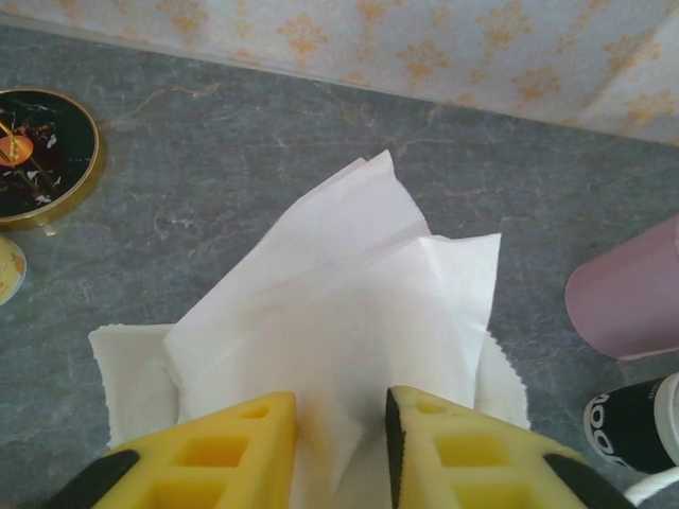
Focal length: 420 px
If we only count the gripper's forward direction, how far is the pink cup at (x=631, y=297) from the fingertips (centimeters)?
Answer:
About 23.5 cm.
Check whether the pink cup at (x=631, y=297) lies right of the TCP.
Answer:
yes
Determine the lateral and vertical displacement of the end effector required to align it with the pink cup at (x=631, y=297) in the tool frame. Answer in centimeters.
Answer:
24.8 cm to the right; 11.3 cm down.
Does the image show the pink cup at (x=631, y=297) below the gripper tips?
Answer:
No.
